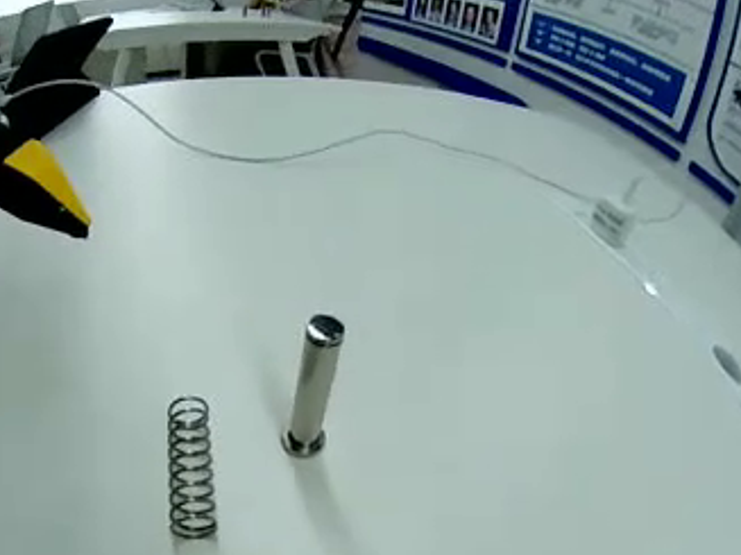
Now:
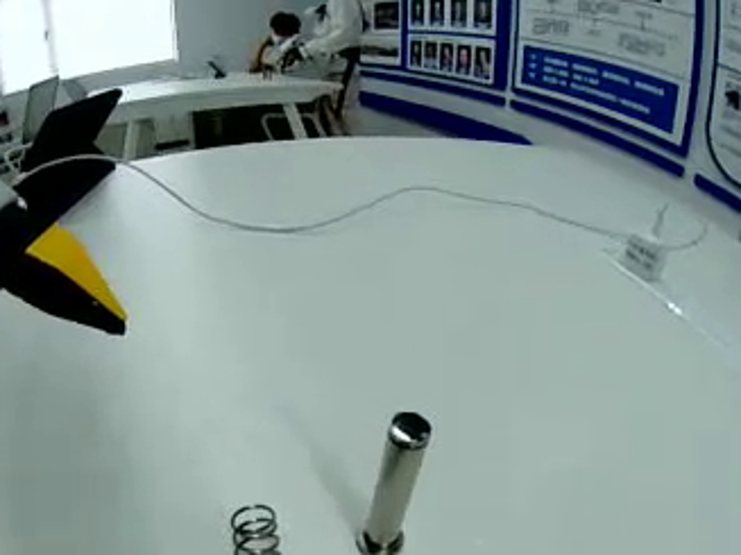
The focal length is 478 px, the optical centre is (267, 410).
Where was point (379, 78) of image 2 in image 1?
[381, 25]
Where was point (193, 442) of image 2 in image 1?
[144, 345]
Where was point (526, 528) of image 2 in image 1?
[447, 447]
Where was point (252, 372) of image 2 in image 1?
[206, 286]
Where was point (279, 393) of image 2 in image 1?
[229, 306]
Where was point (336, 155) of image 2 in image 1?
[317, 94]
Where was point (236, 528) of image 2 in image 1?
[172, 417]
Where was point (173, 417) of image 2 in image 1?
[128, 323]
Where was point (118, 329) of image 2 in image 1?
[82, 233]
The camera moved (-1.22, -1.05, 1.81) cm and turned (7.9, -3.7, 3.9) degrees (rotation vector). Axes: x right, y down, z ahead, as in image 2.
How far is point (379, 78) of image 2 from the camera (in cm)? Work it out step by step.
Same point in image 1: (381, 25)
Lens distortion: too large to triangulate
Depth: about 326.5 cm
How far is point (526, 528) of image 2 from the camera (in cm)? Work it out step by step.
Same point in image 1: (447, 447)
Lens distortion: too large to triangulate
Depth: about 16.1 cm
